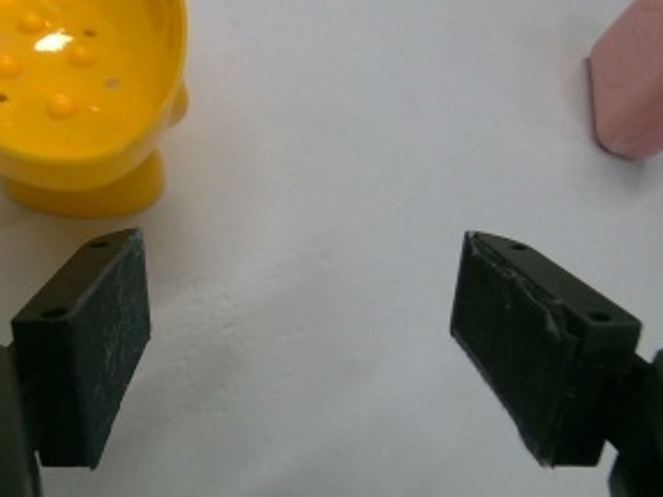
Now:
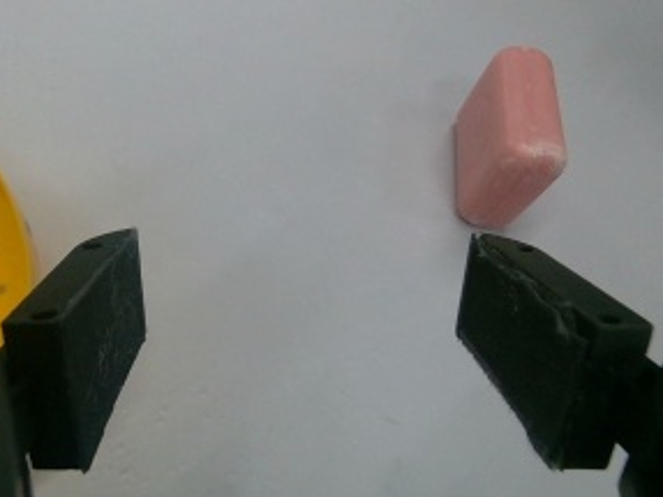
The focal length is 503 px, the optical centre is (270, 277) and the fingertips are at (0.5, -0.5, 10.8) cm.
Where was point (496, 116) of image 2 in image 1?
out of view
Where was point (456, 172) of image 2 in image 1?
[592, 100]
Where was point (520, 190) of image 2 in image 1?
out of view
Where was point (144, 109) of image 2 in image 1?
out of view
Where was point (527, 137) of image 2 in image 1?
out of view
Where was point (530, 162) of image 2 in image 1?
out of view
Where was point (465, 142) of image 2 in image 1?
[612, 62]
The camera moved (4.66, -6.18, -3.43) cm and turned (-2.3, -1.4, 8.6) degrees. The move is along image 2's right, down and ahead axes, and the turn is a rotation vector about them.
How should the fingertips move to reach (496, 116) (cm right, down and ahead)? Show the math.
In image 1: out of view, so can't triangulate
Depth ≈ 22.8 cm
Right of the camera = (x - centre x) · depth / focal length = (496 - 270) · 22.8 / 503 = 10.2 cm
Down from the camera = (y - centre y) · depth / focal length = (116 - 277) · 22.8 / 503 = -7.3 cm
Offset = (right, down, depth) - fingertips = (10.2, -7.3, 22.8) - (0.5, -0.5, 10.8) = (9.7, -6.8, 12.0) cm
Between the fingers? no
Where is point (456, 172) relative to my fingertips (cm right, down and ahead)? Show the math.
In image 1: (592, 100)
Lens distortion: small
Without the rotation = (592, 100) rotated by (2.3, 1.4, -8.6) degrees = (582, 25)
Shift in y = 25 - 172 = -147 px
Pixels from centre = 25 - 277 = -252 px
Depth = (focal length · move down - pixels from centre · move ahead) / shift = (503 · (-6.18) - (-252) · (-3.43)) / (-147) = (-3108.54 - 864.36) / (-147) = -3972.9 / (-147) = 27.0 cm
Right of the camera = (x - centre x) · depth / focal length = (456 - 270) · 27.0 / 503 = 10.0 cm
Down from the camera = (y - centre y) · depth / focal length = (172 - 277) · 27.0 / 503 = -5.6 cm
Offset = (right, down, depth) - fingertips = (10.0, -5.6, 27.0) - (0.5, -0.5, 10.8) = (9.5, -5.1, 16.2) cm
Between the fingers? no
